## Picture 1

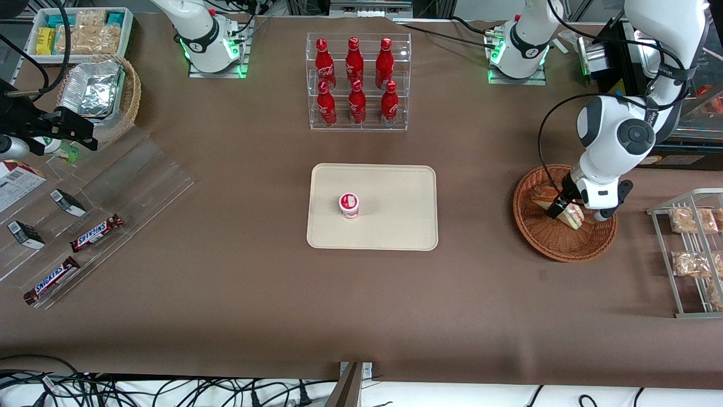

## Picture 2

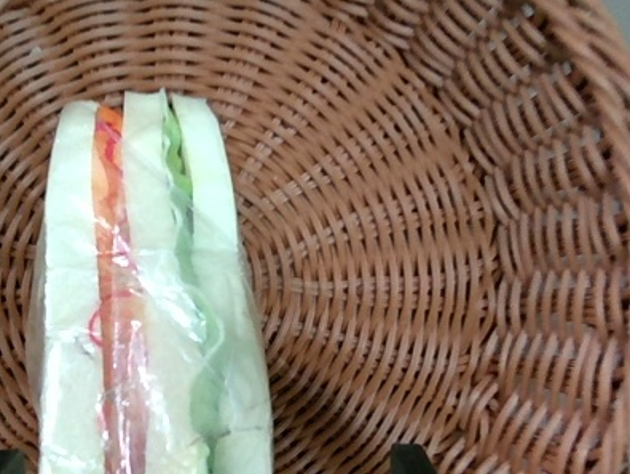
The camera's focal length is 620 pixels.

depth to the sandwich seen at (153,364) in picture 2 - 132 mm
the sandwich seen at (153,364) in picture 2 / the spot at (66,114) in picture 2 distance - 88 mm
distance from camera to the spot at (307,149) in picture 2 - 214 mm
